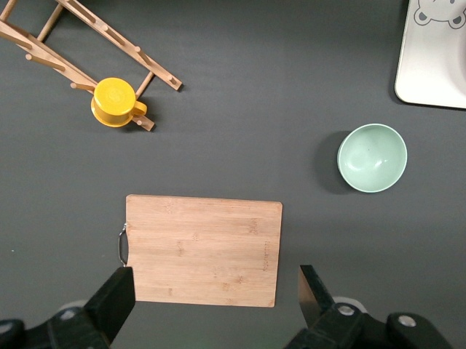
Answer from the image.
1. I'm about to grab the wooden cutting board. How wide is it?
About 32.7 centimeters
2. I'm about to grab the mint-green bowl. How wide is it?
About 13.5 centimeters
